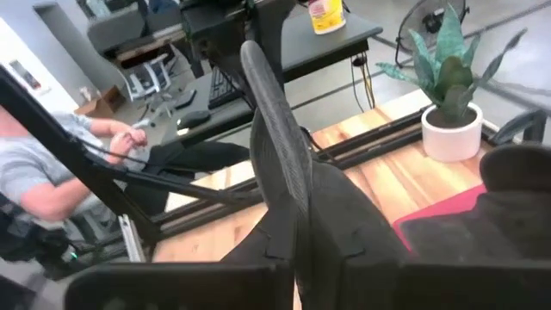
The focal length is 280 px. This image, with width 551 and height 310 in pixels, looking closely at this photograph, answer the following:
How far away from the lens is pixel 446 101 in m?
0.447

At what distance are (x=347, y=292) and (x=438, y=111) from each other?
0.559 meters

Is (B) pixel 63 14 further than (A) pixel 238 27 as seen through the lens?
Yes

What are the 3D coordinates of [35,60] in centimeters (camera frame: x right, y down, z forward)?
(-342.1, -139.4, 398.6)

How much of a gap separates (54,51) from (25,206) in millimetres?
4308

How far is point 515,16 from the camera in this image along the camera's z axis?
2535 millimetres

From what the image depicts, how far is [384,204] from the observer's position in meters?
0.504

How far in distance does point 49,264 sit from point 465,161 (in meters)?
0.921

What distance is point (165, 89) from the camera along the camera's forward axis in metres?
3.562

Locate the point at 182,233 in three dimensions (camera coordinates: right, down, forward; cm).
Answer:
(-21.1, 17.9, 64.8)

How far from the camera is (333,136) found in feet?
2.335

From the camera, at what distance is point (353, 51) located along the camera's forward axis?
83.4 centimetres

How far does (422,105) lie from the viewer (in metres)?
0.672

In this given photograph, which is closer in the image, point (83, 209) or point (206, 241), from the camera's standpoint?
point (206, 241)

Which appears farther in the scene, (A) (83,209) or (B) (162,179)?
(A) (83,209)

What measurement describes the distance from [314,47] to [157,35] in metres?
0.757

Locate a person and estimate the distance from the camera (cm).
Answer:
(34,172), 111.7 cm

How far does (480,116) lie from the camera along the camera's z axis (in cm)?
47.9
